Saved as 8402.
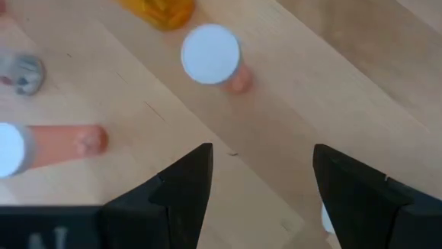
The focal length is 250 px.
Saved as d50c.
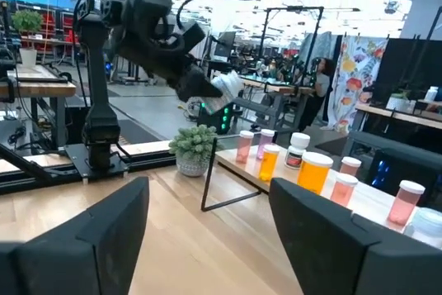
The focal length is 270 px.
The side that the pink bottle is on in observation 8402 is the left.
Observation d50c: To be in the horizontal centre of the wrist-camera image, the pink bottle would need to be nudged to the left.
